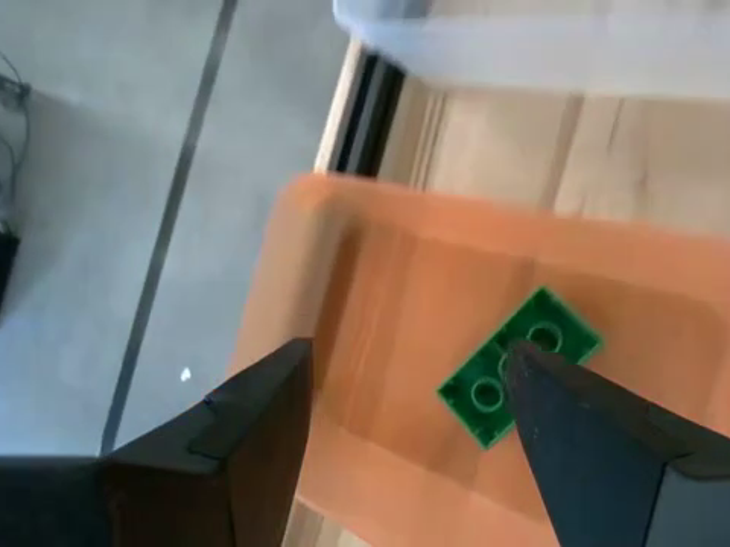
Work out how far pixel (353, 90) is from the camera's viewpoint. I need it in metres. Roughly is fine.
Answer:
0.26m, roughly.
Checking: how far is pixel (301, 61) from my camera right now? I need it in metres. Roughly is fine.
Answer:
Depth: 1.46m.
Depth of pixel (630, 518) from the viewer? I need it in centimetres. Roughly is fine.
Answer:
Looks like 7cm.
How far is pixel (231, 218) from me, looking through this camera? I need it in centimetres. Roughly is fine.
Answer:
Roughly 152cm from the viewpoint.
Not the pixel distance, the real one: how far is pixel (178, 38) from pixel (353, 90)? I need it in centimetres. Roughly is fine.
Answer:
~181cm
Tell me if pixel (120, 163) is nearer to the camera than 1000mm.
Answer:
No.
